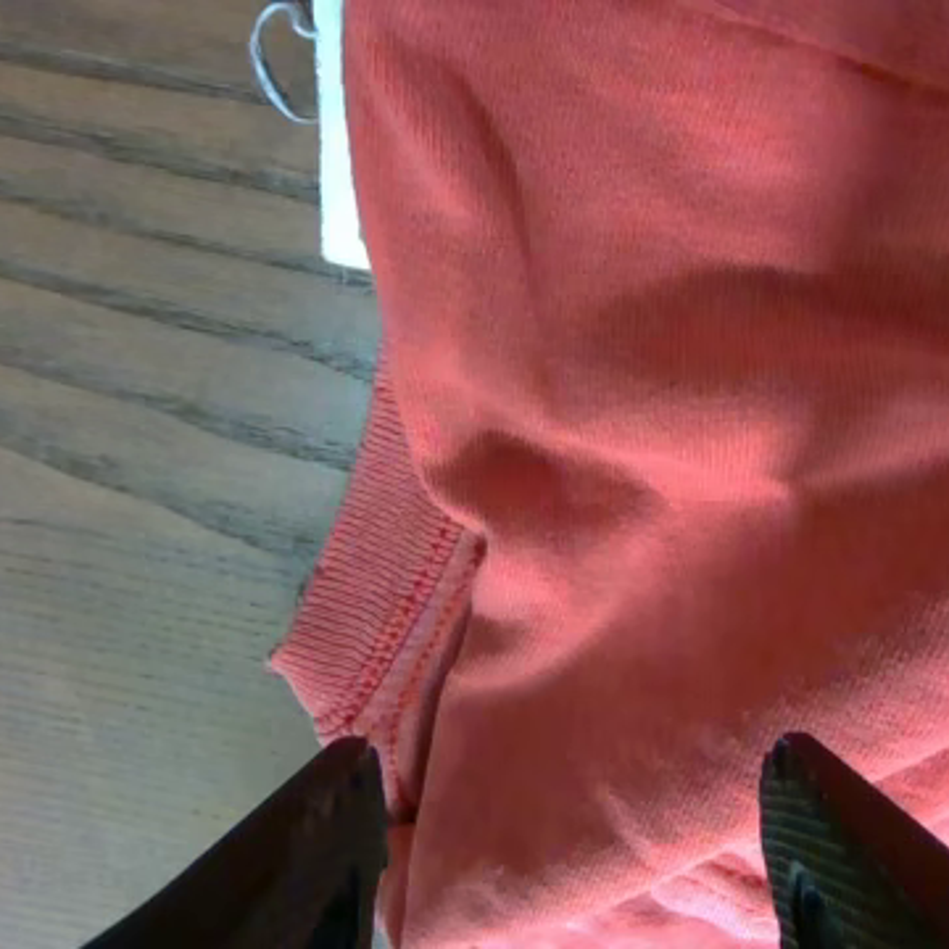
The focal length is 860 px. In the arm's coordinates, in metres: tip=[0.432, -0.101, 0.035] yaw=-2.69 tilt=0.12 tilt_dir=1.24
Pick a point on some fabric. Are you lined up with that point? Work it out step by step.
Fabric: pixel (887, 449)
Where the gripper would land: (584, 600)
Error right in the image ≈ 0.035 m
Error up in the image ≈ 0.029 m
Image right, in the arm's axes = (cos(yaw), sin(yaw)) = (cos(-2.69), sin(-2.69)) = (-0.900, -0.436)
Image up, in the arm's axes = (-sin(yaw), cos(yaw)) = (0.436, -0.900)
Move = error right × image right + error up × image up = 0.035 × (-0.900, -0.436) + 0.029 × (0.436, -0.900) = (-0.019, -0.041) m
Goal = tip + move = (0.432, -0.101) + (-0.019, -0.041) = (0.413, -0.142) m
Distance to move = √((-0.019)² + (-0.041)²) = 0.045 m
Lined up (within 0.02 m)? 0.045 ≥ 0.02, so no
